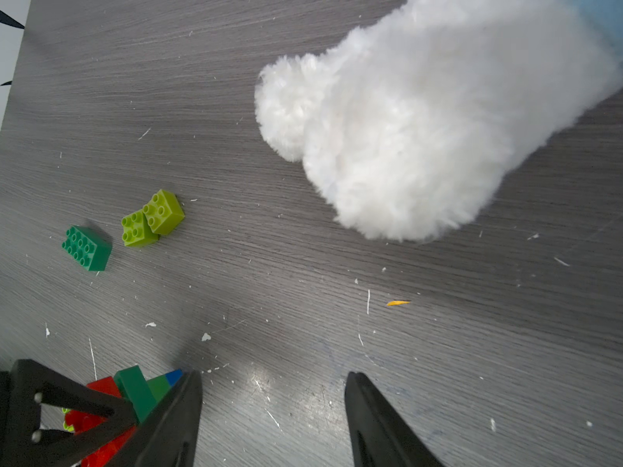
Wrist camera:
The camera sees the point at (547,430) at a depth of 16.4 cm.
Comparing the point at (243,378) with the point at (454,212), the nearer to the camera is the point at (454,212).
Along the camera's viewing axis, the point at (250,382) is 22.1 cm out.
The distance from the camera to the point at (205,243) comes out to 25.4 cm.
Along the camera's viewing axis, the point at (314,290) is 21.4 cm out.
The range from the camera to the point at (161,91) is 30.4 cm.
